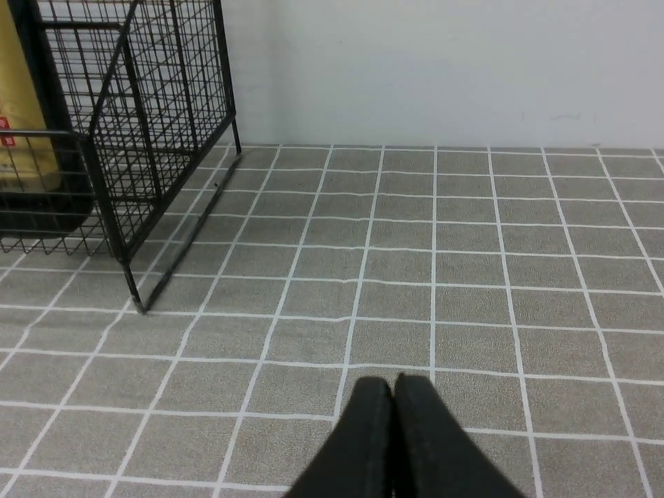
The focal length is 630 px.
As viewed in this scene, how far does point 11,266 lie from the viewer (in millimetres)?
470

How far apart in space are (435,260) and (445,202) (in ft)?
0.26

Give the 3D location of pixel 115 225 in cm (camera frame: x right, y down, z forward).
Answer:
(-12.8, -1.4, 38.2)

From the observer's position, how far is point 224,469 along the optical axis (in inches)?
12.16

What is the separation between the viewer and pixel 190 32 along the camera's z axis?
0.54m

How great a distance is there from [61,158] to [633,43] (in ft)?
1.45

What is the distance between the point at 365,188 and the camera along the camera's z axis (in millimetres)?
527

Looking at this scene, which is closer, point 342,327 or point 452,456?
point 452,456

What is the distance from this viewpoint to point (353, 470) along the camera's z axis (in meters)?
0.08

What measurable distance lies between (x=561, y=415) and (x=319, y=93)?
370 mm

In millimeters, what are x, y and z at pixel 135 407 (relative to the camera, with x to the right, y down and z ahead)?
(-106, 86, 348)

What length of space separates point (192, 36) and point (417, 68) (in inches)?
7.53

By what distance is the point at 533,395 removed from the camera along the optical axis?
1.077 ft

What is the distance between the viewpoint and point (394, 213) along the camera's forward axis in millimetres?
492

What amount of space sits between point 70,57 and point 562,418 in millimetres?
495

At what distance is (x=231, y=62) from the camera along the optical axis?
57.3 cm

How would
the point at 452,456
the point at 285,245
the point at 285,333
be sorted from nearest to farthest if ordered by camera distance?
1. the point at 452,456
2. the point at 285,333
3. the point at 285,245

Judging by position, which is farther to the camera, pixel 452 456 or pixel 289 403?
pixel 289 403

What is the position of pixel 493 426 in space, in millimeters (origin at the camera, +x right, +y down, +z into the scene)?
(82, 90, 314)

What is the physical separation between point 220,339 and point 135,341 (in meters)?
0.05

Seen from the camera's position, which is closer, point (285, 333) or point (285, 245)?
point (285, 333)

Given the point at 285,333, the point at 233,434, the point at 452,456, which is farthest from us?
the point at 285,333

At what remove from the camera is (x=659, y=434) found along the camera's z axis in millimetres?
302
